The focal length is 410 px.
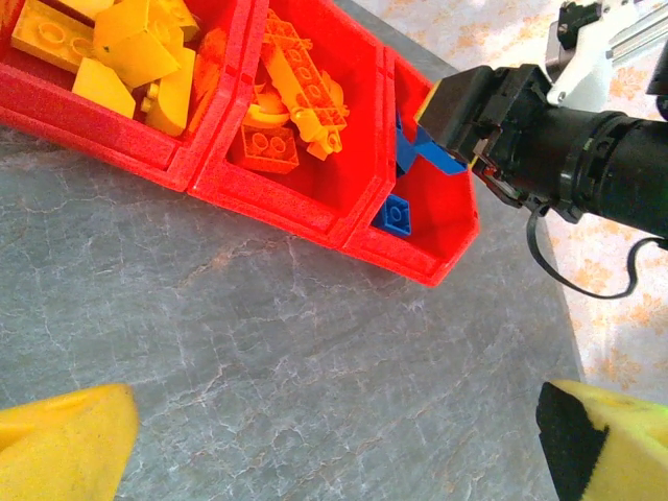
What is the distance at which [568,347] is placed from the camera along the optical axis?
60.0 cm

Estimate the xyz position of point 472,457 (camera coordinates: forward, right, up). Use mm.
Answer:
(395, 139, -200)

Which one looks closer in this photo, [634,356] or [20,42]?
[20,42]

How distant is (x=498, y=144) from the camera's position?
0.253 metres

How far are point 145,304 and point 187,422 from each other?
7.5cm

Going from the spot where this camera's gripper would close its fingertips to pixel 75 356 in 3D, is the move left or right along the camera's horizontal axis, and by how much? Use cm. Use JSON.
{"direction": "left", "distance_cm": 13.6}

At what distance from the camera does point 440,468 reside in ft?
1.197

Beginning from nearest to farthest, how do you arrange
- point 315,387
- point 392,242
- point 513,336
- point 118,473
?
1. point 118,473
2. point 315,387
3. point 392,242
4. point 513,336

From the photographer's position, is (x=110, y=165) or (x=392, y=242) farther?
(x=392, y=242)

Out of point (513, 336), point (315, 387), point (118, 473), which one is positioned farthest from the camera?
point (513, 336)

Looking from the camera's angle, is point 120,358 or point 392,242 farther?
point 392,242

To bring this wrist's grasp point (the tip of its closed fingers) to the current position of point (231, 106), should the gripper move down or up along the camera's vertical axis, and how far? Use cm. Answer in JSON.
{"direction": "up", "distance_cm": 11.7}

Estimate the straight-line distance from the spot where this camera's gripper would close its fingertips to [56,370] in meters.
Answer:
0.185

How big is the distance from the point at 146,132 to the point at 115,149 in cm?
2.0

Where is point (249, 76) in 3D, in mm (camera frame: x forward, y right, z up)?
(242, -47, 104)

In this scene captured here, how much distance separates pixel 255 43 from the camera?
25.2cm

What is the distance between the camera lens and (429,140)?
340 mm

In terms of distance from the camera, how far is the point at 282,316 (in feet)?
0.999

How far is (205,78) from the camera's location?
25.8cm

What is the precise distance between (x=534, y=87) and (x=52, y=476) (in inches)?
11.09

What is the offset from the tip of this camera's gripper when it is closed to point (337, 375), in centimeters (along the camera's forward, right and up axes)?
(22.8, 0.6, -6.2)

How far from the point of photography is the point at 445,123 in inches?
10.93

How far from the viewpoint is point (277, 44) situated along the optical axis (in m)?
0.300

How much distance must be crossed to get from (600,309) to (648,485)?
683mm

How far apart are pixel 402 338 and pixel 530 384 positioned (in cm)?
23.4

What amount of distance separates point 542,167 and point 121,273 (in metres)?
0.260

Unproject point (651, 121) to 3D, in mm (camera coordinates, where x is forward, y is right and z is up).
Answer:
(217, 172, 69)
